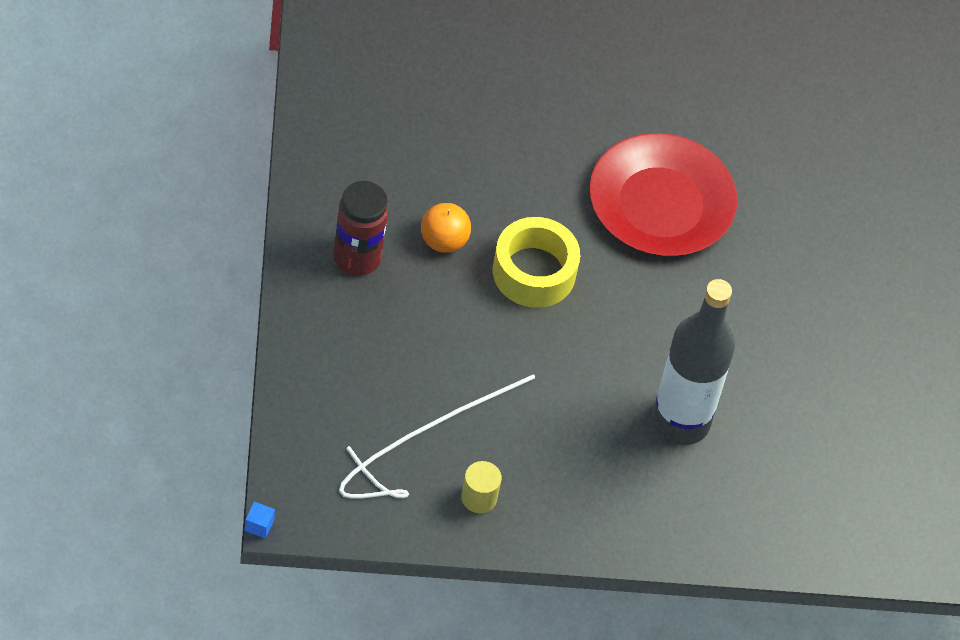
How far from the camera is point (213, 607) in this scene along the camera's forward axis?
485.4 cm

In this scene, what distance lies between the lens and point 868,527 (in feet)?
14.100

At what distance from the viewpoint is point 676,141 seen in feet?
14.972

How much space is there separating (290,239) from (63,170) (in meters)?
0.886

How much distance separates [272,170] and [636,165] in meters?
0.481

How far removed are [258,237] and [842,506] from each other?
1.240m

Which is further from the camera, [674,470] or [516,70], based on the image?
[516,70]

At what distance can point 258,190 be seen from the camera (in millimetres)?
5245

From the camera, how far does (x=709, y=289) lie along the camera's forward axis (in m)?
4.102

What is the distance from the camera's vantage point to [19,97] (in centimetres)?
529.3

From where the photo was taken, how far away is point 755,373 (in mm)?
4404

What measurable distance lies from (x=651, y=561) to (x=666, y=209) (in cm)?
52.6

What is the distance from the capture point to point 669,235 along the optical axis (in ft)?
14.767

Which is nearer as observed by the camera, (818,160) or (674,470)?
(674,470)

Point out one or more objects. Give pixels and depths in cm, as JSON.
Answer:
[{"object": "block", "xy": [259, 520], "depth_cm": 418.3}, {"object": "bottle", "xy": [695, 370], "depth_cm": 418.8}]

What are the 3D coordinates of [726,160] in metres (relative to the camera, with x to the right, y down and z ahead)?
(0.328, -0.212, 4.581)

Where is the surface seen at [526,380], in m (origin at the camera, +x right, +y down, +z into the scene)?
(0.059, 0.077, 4.357)
